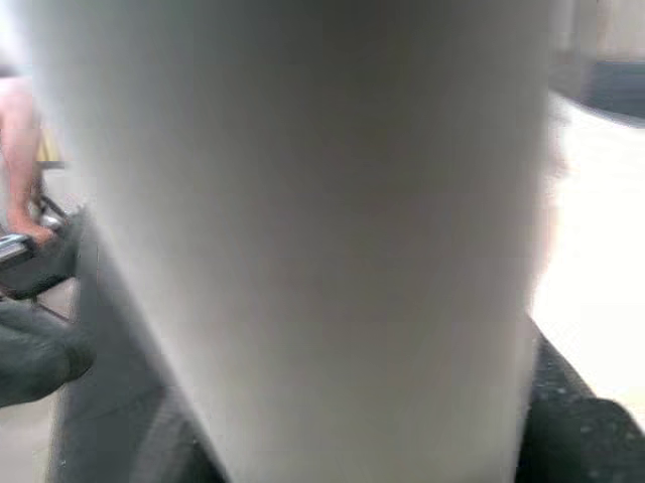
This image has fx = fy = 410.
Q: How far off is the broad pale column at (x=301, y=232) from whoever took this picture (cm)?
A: 4.1 centimetres
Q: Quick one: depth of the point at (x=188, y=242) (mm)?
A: 43 millimetres
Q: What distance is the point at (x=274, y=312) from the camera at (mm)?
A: 46 millimetres
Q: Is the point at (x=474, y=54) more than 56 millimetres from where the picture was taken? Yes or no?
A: no
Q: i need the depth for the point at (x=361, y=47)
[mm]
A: 34 millimetres
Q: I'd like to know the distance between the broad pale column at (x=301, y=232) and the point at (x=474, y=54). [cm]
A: 2.2 centimetres
